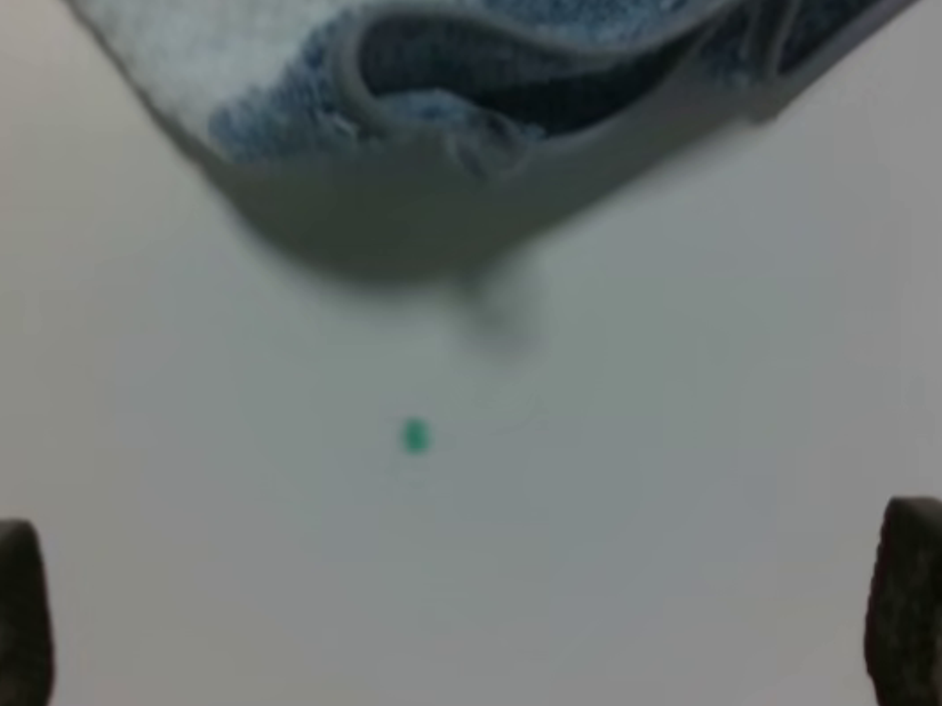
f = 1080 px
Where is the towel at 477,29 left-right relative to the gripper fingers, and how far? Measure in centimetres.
0.8 centimetres right.
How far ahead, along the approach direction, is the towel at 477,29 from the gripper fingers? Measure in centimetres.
12.4 centimetres.
